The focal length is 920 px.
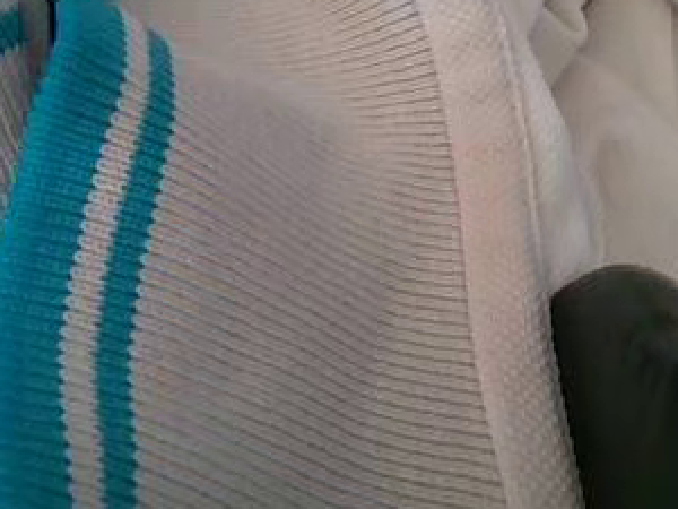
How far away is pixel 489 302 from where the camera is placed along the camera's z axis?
9.0 centimetres

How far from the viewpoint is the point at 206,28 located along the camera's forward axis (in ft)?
0.34

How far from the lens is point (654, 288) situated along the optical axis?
0.09m

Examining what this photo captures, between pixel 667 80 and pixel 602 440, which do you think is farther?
pixel 667 80

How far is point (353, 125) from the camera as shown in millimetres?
93

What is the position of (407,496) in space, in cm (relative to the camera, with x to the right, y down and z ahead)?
(0.6, 2.1, 8.1)

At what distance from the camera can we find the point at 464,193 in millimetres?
92

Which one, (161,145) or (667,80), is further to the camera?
(667,80)

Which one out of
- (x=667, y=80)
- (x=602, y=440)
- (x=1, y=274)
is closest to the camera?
(x=1, y=274)

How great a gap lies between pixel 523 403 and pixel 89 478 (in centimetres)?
4.3

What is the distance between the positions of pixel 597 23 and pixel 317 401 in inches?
3.59

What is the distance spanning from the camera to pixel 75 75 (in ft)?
0.22

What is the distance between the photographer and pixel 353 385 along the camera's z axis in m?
0.08

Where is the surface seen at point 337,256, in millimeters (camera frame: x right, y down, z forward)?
(0, 0, 85)

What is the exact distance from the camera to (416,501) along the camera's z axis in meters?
0.08

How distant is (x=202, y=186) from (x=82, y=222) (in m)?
0.01

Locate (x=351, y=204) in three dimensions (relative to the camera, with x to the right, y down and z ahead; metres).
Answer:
(0.001, -0.005, 0.088)

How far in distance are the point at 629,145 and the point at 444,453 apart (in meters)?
0.07

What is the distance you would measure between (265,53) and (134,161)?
0.03 meters

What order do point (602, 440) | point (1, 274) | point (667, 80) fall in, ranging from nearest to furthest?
point (1, 274), point (602, 440), point (667, 80)

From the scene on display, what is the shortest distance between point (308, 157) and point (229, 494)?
1.28 inches

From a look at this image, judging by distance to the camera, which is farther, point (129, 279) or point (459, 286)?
point (459, 286)

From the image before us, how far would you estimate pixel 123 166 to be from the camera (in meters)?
0.07
